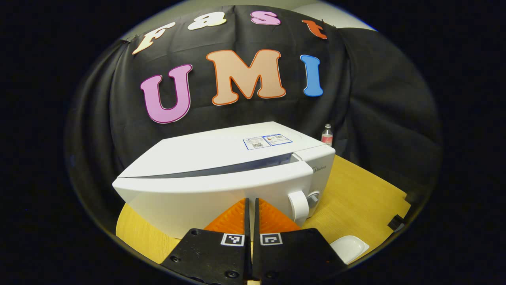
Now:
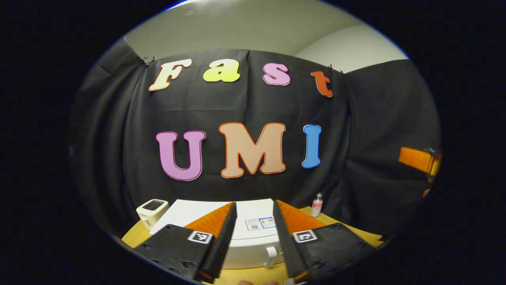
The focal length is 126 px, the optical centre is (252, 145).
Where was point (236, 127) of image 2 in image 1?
[226, 53]
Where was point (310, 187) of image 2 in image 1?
[316, 119]
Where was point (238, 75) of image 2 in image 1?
[224, 20]
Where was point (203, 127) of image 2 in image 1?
[189, 61]
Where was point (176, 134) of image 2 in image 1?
[160, 76]
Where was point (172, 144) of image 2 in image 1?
[157, 86]
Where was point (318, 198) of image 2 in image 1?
[327, 130]
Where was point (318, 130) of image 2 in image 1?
[316, 61]
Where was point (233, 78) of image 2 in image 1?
[219, 22]
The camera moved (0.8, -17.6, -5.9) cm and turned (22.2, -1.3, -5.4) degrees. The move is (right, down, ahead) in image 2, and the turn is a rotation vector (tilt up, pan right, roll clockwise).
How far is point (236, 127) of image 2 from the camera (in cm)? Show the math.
In image 1: (226, 53)
Lens distortion: too large to triangulate
Estimated depth ≈ 64.5 cm
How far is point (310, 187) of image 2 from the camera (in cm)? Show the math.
In image 1: (316, 119)
Lens distortion: too large to triangulate
Estimated depth ≈ 72.9 cm
